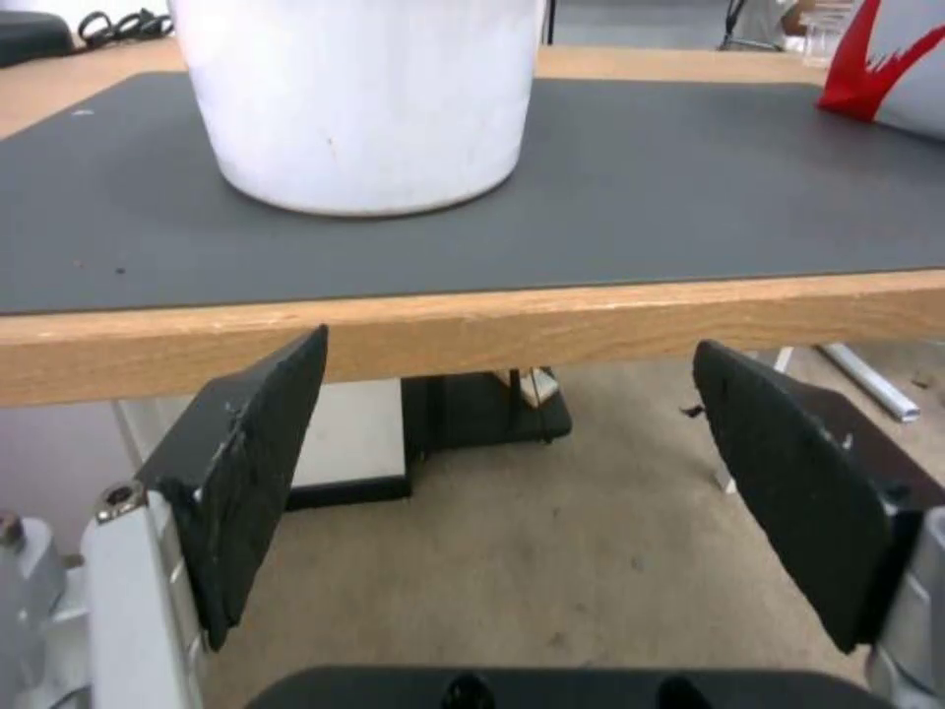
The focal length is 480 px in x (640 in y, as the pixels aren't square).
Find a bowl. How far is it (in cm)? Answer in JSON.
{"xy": [359, 99], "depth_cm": 21.9}
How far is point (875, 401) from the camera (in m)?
1.456
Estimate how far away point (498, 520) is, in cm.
109.7
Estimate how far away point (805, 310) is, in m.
0.231
